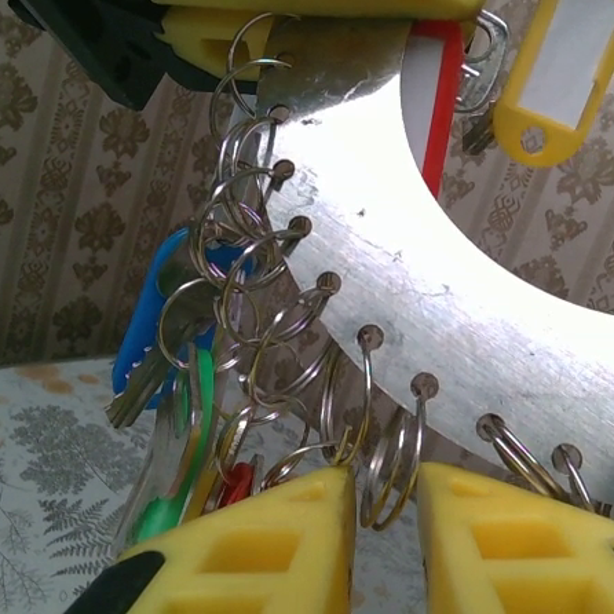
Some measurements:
Q1. Gripper should back off from the yellow plastic tag seen at (570, 50). Down or up in the image?
A1. down

Q2. Which way must the yellow plastic tag seen at (570, 50) move, left or right in the image, to line up with the gripper?
A2. left

Q3. If the camera-carrying gripper advances 30 mm, do the fingertips travel past the point even with the yellow plastic tag seen at (570, 50)?
A3. no

